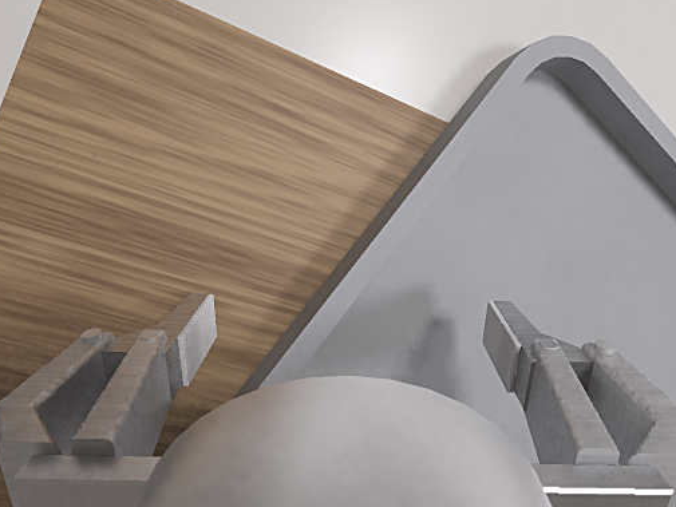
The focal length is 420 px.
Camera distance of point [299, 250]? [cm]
15.4 centimetres

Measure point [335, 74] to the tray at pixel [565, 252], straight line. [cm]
11.9 centimetres

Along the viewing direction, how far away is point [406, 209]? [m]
0.141 metres

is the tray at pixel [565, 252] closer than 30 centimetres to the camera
yes

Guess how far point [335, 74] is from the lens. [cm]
15.0 centimetres

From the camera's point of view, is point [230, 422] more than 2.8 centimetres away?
yes

